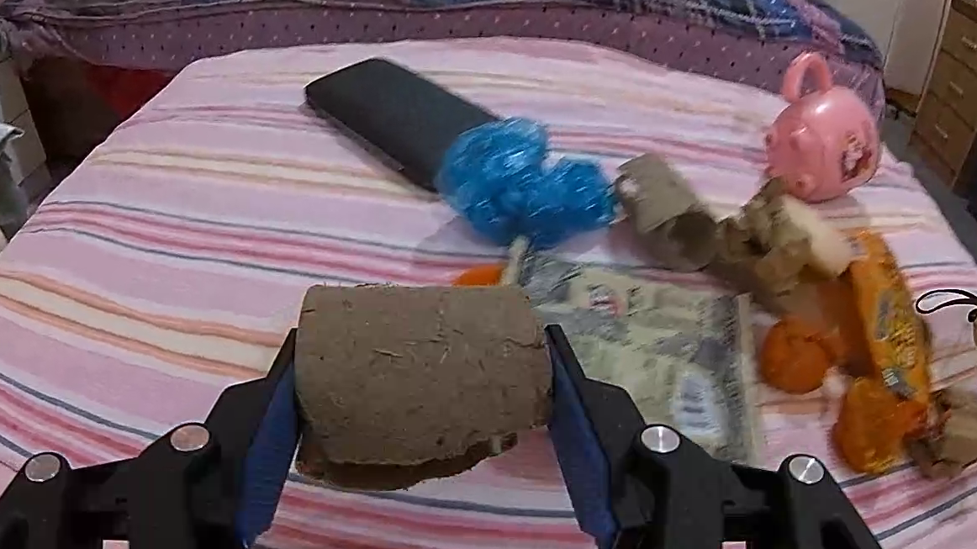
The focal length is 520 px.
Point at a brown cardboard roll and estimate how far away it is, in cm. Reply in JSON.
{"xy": [418, 393], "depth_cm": 9.8}
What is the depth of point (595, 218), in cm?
26.7
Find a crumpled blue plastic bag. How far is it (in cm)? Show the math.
Pixel: (525, 181)
Opposite edges: (452, 142), (588, 232)
Apparent size = √((588 - 452)² + (232 - 142)²) = 163 px
Real size ≈ 8.6 cm
Depth = focal length × real size / apparent size = 520 × 8.6 / 163 = 27.4 cm
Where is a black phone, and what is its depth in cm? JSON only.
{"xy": [398, 122], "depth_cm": 34.3}
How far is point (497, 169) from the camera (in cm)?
25.2
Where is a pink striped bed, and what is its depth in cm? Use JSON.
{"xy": [154, 266], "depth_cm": 25.0}
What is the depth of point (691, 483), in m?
0.06
